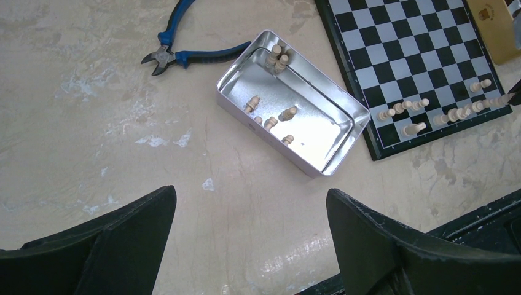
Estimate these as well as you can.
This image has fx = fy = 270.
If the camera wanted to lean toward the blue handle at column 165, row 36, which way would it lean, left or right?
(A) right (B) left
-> (B) left
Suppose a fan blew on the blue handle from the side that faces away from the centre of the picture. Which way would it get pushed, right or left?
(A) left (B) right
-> (B) right
